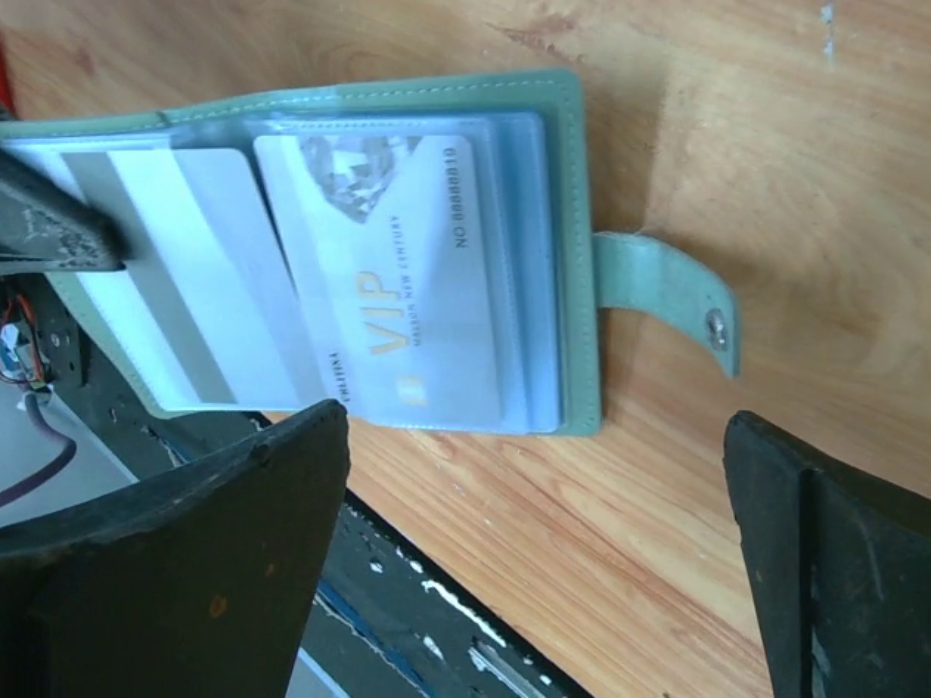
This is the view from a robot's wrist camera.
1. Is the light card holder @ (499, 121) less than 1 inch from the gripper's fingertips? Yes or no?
no
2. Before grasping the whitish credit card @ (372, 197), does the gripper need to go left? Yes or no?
yes
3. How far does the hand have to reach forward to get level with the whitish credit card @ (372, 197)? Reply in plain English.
Roughly 1.6 inches.
